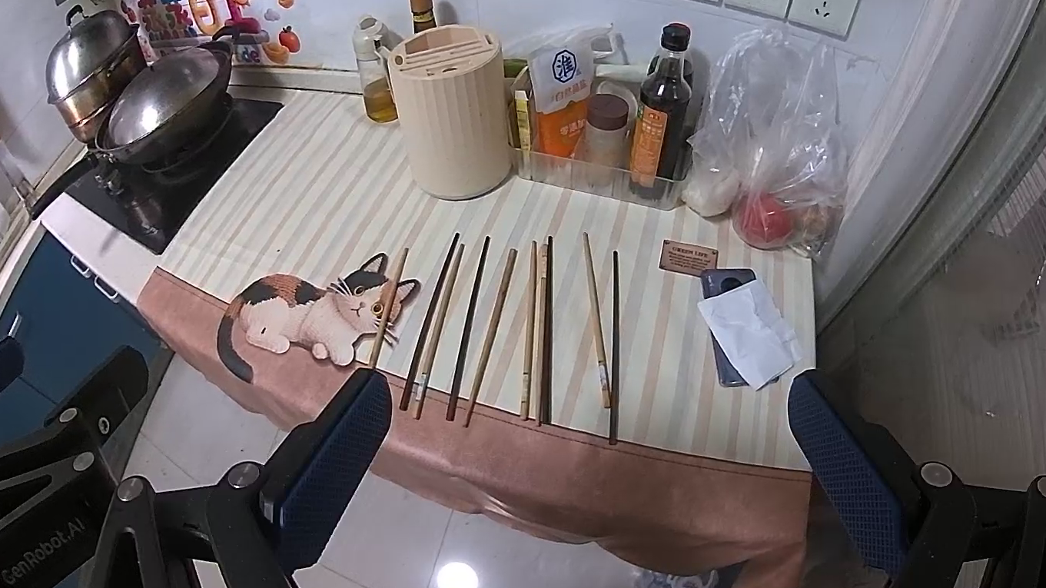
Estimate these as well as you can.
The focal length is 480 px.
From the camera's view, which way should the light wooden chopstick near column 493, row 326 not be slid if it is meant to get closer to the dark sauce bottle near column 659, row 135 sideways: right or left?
left

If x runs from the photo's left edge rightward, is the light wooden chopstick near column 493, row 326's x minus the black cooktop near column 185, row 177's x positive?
yes

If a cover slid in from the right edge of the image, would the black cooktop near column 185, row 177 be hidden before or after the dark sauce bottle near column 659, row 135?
after

